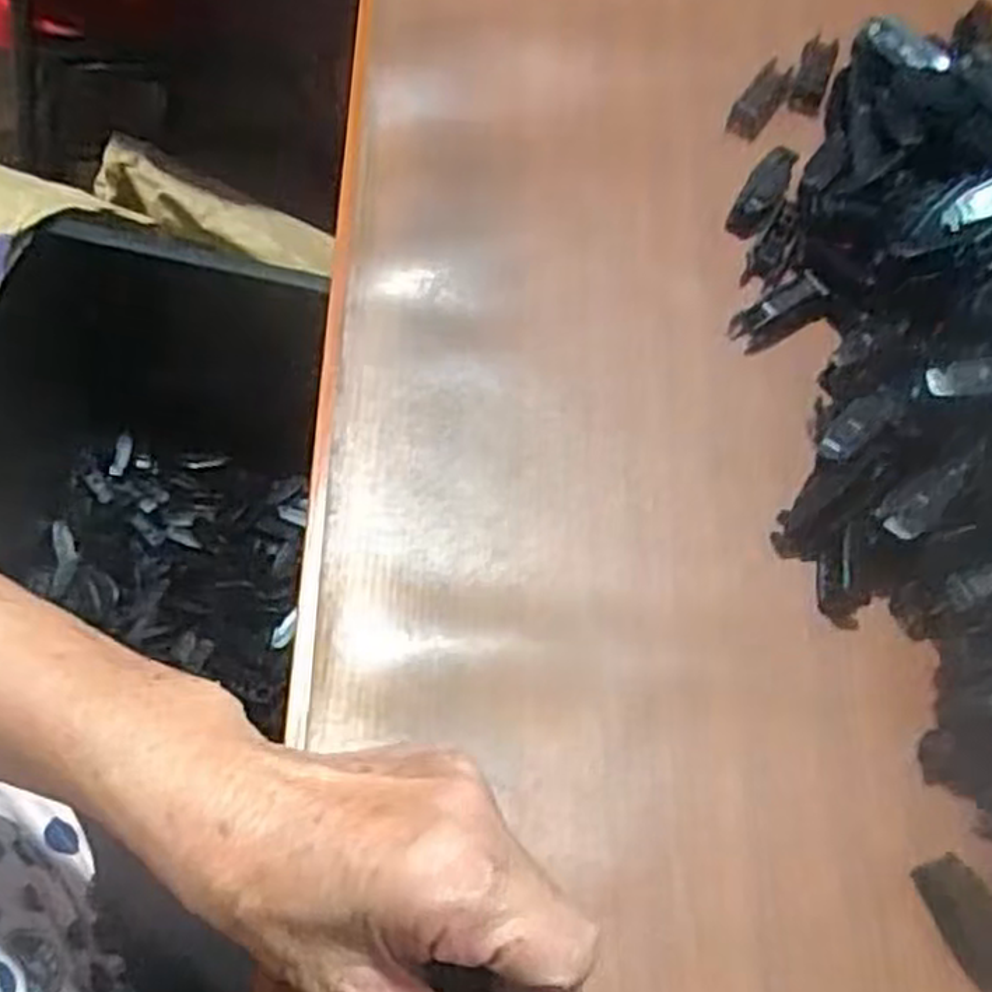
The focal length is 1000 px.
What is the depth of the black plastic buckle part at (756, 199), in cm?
50.6
